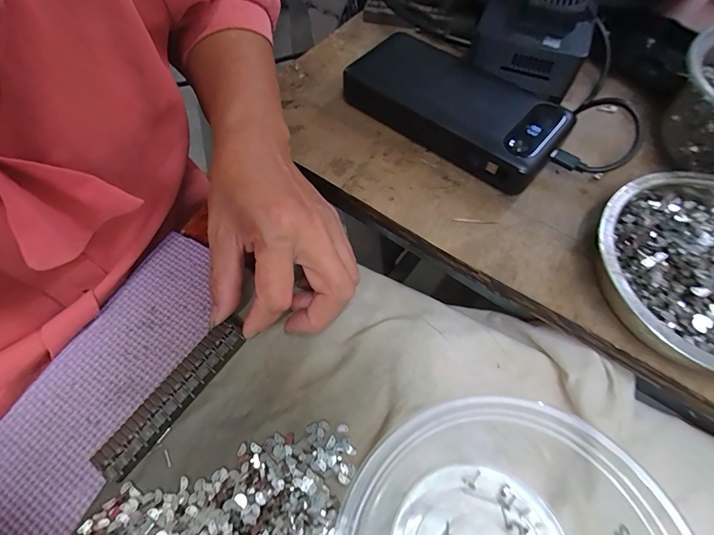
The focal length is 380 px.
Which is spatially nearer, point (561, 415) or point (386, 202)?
point (561, 415)

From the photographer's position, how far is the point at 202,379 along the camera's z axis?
0.216 metres

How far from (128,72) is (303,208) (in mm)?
123

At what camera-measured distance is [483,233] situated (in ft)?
0.801

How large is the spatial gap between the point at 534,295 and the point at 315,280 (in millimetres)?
127

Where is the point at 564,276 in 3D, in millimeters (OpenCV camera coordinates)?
(124, 5, 228)

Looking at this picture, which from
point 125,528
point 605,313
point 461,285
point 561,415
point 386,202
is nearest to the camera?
point 561,415

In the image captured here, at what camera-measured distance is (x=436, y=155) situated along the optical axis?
273 mm

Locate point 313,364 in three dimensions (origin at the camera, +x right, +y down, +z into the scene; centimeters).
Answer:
(-2.6, 5.8, 22.8)

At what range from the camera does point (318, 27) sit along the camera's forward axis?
0.581 metres

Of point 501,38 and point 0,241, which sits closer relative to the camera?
point 0,241

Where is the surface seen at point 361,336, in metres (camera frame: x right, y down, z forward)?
(0.003, 0.042, 0.236)

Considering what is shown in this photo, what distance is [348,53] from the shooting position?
1.092 ft

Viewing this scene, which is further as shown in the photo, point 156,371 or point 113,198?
point 156,371

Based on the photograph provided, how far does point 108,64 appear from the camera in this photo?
200 millimetres

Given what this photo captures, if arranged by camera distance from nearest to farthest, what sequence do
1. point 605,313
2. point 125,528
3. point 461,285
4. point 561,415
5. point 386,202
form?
point 561,415
point 125,528
point 605,313
point 386,202
point 461,285

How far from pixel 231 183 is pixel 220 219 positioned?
0.072ft

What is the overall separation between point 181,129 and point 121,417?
18.7 centimetres

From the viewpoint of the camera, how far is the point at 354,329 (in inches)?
9.42

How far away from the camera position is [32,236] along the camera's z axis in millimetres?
181

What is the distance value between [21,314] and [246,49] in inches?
8.72

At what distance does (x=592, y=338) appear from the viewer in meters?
0.214

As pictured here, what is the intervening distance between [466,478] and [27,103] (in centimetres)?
27.8
